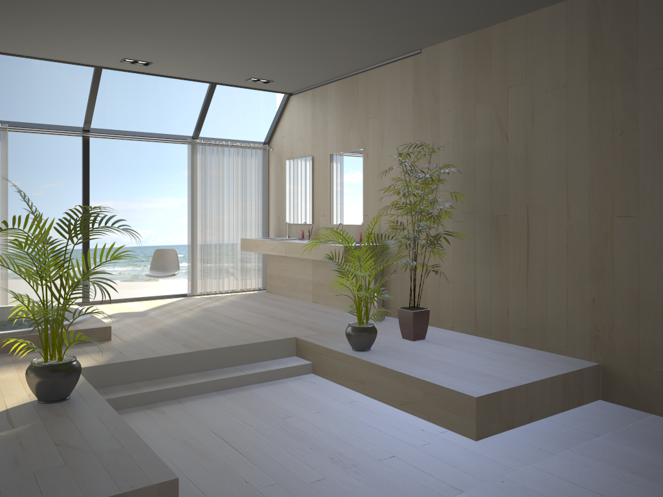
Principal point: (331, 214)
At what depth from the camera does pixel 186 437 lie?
3.50 metres

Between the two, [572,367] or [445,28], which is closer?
[572,367]

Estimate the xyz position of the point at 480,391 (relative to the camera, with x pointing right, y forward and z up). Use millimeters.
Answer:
(925, 3553, -1098)

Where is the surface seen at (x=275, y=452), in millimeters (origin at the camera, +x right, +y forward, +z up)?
(-320, 3274, -1363)

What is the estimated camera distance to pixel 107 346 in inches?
188

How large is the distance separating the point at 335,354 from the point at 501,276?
1.58 metres

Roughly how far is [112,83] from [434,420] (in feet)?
51.7

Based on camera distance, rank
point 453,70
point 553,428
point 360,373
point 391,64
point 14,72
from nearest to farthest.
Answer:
1. point 553,428
2. point 360,373
3. point 453,70
4. point 391,64
5. point 14,72

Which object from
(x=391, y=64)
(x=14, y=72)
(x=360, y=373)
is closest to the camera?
(x=360, y=373)

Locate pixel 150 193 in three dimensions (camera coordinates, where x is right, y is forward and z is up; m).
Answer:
(-5.44, 17.24, 0.61)

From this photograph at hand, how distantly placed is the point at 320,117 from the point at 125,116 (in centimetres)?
1151

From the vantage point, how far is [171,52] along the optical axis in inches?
231

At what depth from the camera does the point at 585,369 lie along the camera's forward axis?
410 cm

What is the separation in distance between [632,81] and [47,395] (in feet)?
14.1

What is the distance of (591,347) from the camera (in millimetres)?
4270

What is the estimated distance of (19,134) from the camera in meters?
15.6

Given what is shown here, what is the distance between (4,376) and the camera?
3872 mm

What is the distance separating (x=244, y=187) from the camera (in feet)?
26.4

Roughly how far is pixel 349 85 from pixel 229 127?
11.9 metres

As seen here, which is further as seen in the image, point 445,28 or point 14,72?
point 14,72

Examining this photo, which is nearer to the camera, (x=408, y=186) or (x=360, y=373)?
(x=360, y=373)

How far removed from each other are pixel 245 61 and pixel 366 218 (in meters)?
2.18

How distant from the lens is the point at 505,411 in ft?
11.8
